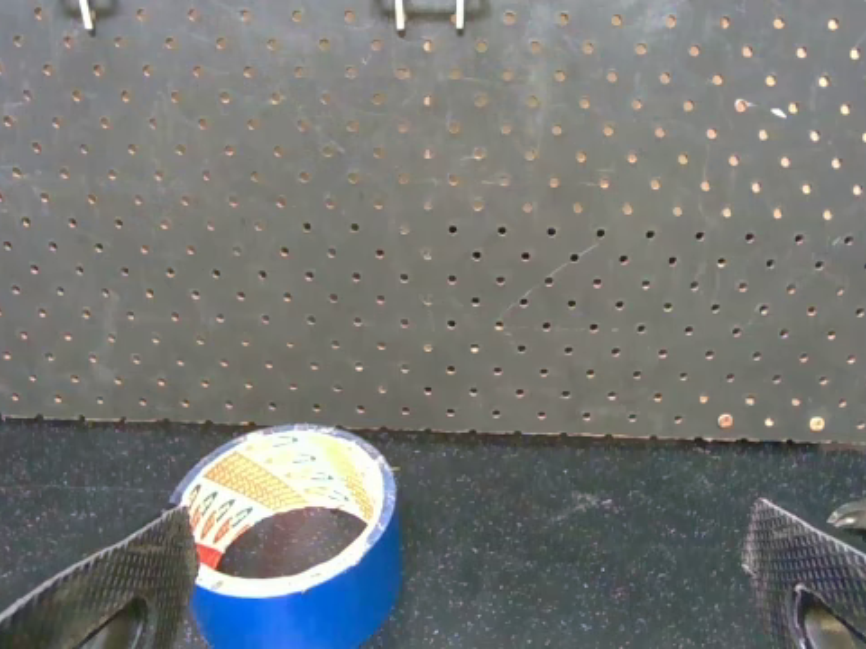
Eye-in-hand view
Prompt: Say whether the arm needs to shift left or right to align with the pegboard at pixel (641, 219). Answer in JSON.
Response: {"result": "right"}

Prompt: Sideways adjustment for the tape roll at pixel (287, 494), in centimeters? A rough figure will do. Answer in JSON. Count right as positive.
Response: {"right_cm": -9}

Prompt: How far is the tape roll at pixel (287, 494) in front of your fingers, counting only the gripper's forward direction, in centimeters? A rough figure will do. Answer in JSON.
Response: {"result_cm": 14}

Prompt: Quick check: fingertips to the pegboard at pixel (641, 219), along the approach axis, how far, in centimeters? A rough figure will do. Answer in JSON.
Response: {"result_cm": 22}

